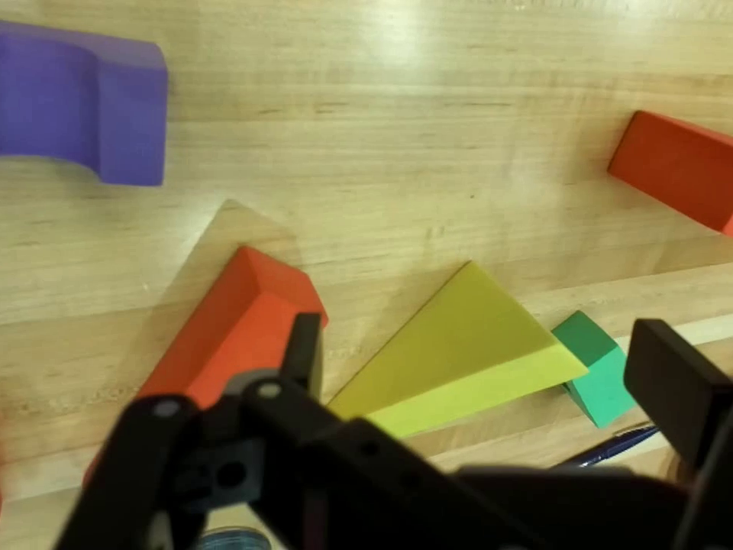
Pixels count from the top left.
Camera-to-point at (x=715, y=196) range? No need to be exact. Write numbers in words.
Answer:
Twenty-five centimetres
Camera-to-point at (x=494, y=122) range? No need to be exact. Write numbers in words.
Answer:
Twenty-six centimetres
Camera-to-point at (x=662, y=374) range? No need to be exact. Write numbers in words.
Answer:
Fourteen centimetres
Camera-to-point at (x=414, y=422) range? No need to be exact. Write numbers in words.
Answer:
Thirty centimetres
